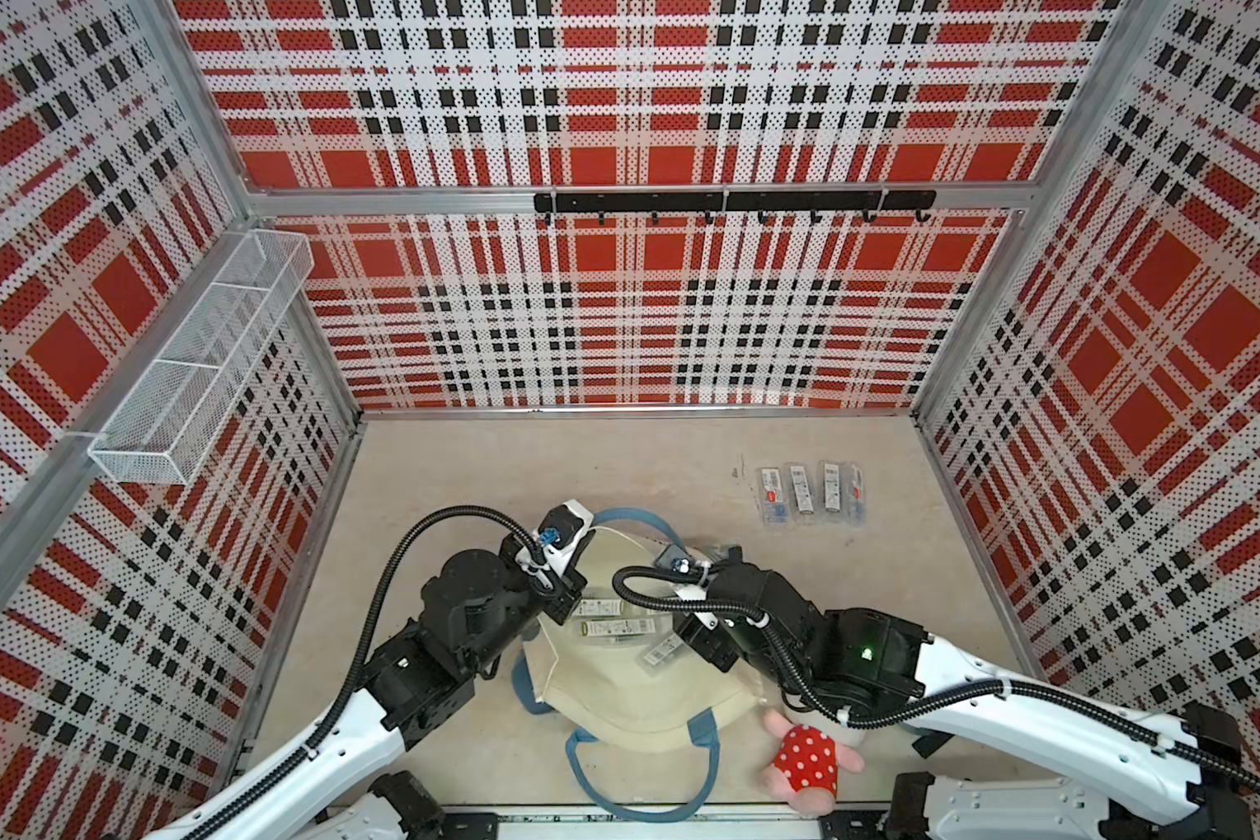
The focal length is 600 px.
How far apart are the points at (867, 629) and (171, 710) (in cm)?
84.2
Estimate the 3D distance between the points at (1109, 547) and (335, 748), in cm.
95.5
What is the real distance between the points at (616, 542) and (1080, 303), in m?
0.75
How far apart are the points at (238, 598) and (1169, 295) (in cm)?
130.4
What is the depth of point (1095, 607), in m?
0.84
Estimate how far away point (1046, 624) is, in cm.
93.3
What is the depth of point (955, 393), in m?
1.17
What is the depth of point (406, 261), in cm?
101.4
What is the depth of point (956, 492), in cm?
115.9
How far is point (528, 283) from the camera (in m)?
1.06
